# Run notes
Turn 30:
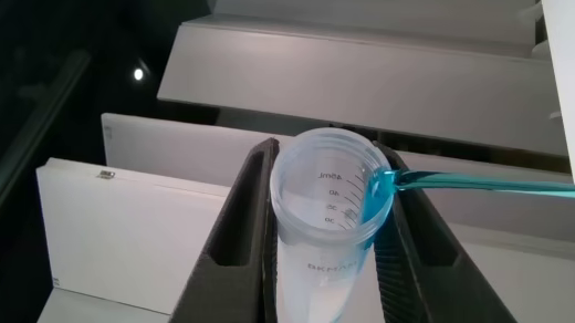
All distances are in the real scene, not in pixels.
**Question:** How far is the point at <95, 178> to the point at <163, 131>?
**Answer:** 29 centimetres

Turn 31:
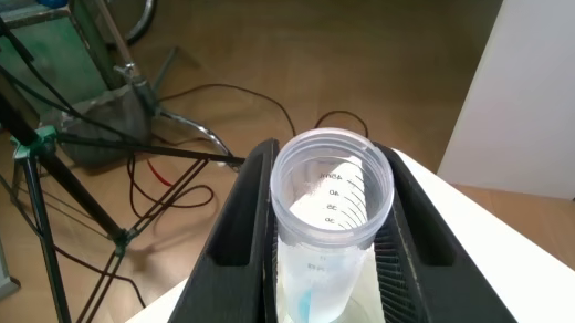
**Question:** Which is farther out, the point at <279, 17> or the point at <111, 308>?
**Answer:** the point at <279, 17>

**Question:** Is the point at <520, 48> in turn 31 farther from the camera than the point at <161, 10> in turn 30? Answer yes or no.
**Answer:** no

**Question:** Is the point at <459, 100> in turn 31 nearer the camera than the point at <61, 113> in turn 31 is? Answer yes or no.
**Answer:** no

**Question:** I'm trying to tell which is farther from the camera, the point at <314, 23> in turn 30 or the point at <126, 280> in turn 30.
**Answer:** the point at <314, 23> in turn 30

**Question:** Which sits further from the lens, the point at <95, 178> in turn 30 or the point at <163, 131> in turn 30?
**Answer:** the point at <163, 131> in turn 30

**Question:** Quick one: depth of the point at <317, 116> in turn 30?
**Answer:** 158 centimetres

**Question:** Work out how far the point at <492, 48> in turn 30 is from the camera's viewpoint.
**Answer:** 171 centimetres

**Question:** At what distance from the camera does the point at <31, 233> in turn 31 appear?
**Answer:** 120 centimetres

